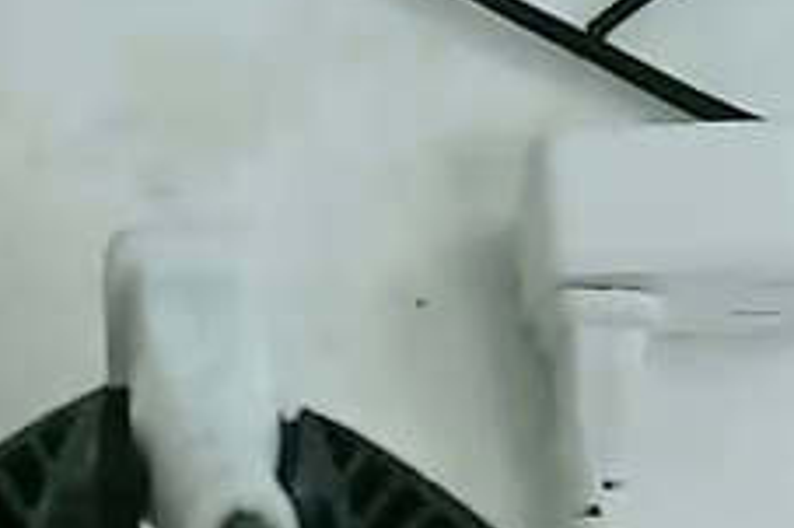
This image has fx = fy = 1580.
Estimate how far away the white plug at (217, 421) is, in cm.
13.2
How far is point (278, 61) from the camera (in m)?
0.257
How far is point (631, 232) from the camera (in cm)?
20.5
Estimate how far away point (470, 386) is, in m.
0.226
